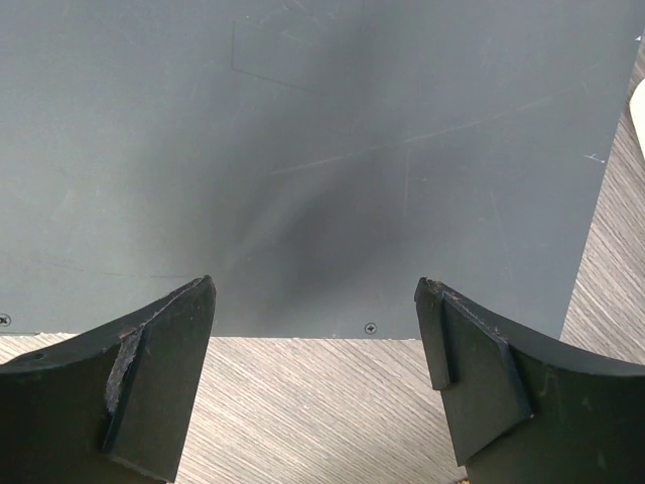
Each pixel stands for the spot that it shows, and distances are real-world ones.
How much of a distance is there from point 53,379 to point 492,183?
16.6cm

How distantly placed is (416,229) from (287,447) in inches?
6.56

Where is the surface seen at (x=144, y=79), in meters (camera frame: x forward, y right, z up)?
(0.143, -0.066, 0.060)

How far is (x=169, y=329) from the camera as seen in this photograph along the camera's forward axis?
107 millimetres

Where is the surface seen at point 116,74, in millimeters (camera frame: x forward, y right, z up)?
(142, -75, 61)

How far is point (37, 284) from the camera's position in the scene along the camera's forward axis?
6.20 inches

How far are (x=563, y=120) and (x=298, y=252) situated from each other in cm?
12.7

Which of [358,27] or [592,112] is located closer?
[358,27]

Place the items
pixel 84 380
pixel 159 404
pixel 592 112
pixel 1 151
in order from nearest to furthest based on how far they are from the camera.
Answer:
pixel 84 380 → pixel 159 404 → pixel 1 151 → pixel 592 112

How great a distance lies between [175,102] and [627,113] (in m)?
0.234

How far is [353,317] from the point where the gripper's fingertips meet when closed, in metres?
0.038

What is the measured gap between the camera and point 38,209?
15.0cm

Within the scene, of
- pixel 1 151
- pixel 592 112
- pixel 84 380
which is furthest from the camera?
pixel 592 112

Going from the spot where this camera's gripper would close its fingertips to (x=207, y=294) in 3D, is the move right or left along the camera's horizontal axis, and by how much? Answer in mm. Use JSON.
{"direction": "left", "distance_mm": 38}

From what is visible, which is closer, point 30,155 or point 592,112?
point 30,155

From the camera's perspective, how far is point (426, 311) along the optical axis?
146 millimetres

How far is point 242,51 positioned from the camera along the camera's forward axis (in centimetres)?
14.5

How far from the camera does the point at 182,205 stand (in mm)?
157

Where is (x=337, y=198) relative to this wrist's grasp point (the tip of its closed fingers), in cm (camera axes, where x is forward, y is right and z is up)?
(1.5, 0.8, 3.6)

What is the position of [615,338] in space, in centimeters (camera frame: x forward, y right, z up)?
(25.8, 19.2, -6.4)

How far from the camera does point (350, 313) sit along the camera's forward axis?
179mm

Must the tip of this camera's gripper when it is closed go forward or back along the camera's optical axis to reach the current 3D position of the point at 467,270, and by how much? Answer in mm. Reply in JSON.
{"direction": "forward", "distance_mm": 31}

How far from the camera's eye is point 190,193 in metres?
0.156

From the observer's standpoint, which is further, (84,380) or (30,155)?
(30,155)

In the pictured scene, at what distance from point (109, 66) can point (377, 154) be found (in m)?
0.105

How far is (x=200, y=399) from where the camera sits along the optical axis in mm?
230

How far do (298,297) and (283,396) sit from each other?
0.310ft
